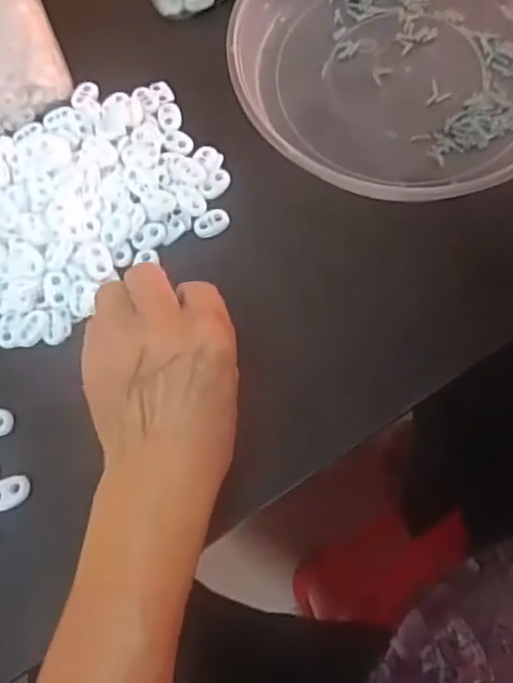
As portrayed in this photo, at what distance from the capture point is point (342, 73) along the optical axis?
40.6cm

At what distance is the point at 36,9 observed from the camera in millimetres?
356

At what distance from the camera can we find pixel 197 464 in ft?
0.930

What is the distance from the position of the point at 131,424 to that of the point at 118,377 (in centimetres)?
2.2

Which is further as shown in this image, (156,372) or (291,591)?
(291,591)

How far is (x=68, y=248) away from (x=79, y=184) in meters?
0.042

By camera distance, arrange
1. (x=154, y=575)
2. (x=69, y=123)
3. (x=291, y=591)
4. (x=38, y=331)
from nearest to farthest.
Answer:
(x=154, y=575), (x=38, y=331), (x=69, y=123), (x=291, y=591)

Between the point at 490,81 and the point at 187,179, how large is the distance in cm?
21.7

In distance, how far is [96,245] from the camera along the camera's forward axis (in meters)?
0.371

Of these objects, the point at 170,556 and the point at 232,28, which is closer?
the point at 170,556

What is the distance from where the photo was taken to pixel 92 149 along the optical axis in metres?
0.393

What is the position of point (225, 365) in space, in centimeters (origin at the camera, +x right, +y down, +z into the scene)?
(-1.3, 1.0, 28.8)

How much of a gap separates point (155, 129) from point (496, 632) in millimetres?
373

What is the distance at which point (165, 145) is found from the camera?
397mm

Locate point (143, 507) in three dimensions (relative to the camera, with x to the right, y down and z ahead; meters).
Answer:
(-0.047, 0.071, 0.280)

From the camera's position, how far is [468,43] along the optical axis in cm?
39.4

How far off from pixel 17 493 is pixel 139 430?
10.6 cm

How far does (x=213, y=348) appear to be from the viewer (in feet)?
0.933

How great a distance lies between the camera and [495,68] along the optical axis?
0.387 metres

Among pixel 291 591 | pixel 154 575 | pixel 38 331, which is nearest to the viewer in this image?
pixel 154 575

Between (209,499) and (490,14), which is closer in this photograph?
(209,499)

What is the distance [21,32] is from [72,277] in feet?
0.477

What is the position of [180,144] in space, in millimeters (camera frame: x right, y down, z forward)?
(-49, -132, 397)
